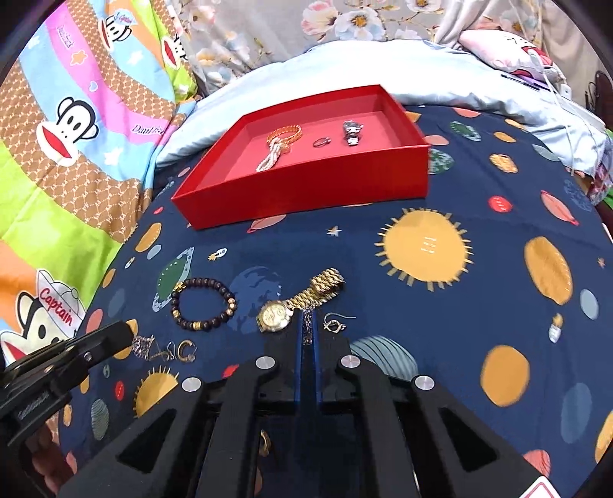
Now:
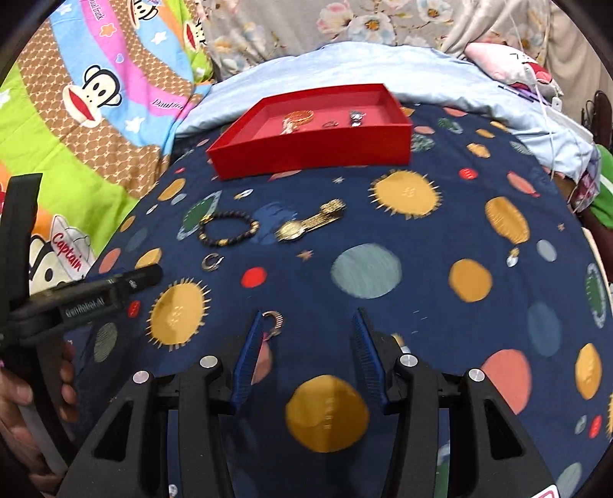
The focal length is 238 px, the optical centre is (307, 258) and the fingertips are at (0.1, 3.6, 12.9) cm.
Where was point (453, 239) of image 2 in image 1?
[488, 315]
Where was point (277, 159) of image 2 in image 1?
[258, 202]
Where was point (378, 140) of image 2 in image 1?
[385, 170]
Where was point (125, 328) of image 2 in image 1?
[113, 411]
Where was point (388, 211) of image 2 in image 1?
[403, 279]
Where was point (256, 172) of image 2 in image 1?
[234, 219]
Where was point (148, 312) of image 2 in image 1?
[133, 399]
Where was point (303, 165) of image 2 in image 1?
[291, 207]
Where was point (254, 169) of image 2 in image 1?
[231, 216]
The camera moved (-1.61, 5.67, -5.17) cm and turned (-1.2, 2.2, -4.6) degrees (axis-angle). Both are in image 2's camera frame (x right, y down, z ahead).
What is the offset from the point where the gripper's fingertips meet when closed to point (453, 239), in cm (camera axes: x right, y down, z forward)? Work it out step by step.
Match in image 1: (488, 315)
Lens distortion: too large to triangulate
Estimated depth ~ 16.7 cm
Right of the camera ~ 11.9 cm
Down from the camera ~ -1.5 cm
From the fingertips = (right, down, depth) - fingertips = (11.9, -1.5, 16.7) - (0.1, 3.6, 12.9) = (11.8, -5.1, 3.8) cm
Between the fingers? no
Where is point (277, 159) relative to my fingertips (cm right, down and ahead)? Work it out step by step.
Match in image 1: (258, 202)
Lens distortion: too large to triangulate
Estimated depth ~ 25.4 cm
Right of the camera ~ -3.4 cm
Down from the camera ~ -11.3 cm
From the fingertips = (right, down, depth) - fingertips = (-3.4, -11.3, 25.4) - (0.1, 3.6, 12.9) = (-3.5, -14.9, 12.5) cm
Between the fingers? no
